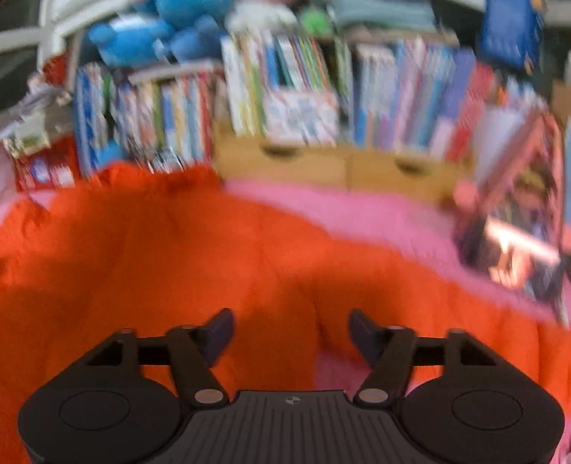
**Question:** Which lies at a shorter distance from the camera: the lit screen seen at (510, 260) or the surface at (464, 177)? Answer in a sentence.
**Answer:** In the depth comparison of the lit screen seen at (510, 260) and the surface at (464, 177), the closer one is the lit screen seen at (510, 260).

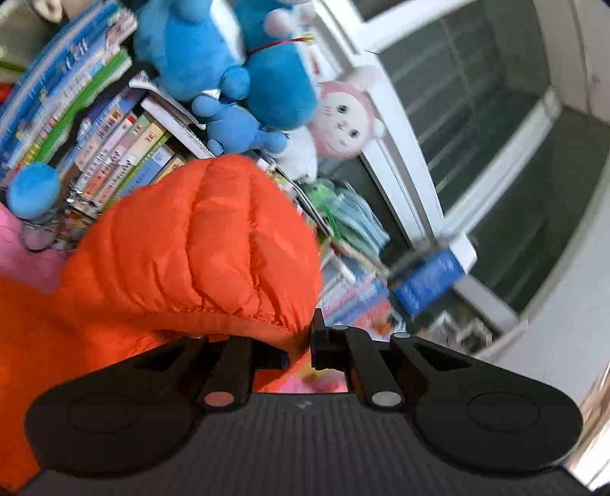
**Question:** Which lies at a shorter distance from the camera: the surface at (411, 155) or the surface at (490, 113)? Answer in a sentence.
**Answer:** In the depth comparison of the surface at (411, 155) and the surface at (490, 113), the closer one is the surface at (411, 155).

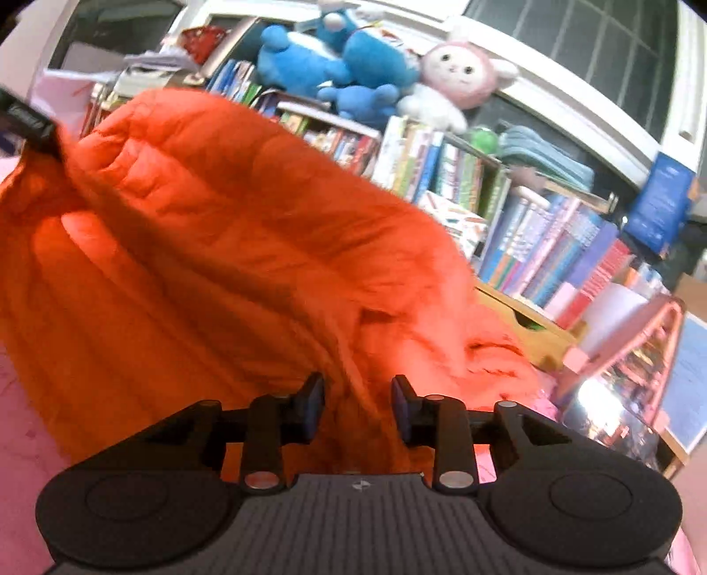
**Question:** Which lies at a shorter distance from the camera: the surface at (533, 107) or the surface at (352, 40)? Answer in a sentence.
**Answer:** In the depth comparison of the surface at (533, 107) and the surface at (352, 40), the closer one is the surface at (352, 40).

